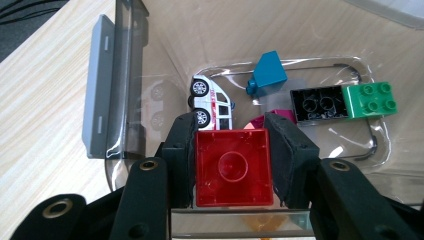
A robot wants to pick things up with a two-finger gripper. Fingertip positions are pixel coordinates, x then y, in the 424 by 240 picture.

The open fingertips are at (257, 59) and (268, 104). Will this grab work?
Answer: Yes

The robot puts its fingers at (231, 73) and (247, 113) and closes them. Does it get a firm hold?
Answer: No

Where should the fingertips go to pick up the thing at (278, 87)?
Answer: [[241, 76], [291, 91]]

